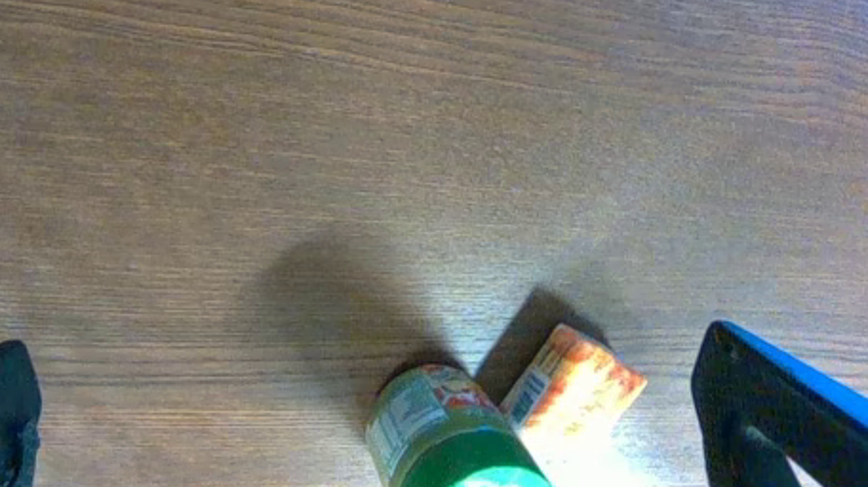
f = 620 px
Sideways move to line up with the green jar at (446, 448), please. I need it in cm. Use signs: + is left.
-4.1
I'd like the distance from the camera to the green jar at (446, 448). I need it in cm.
26.0
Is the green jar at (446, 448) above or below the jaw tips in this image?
below
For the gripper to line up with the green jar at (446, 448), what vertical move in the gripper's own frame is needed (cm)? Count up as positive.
-15.4
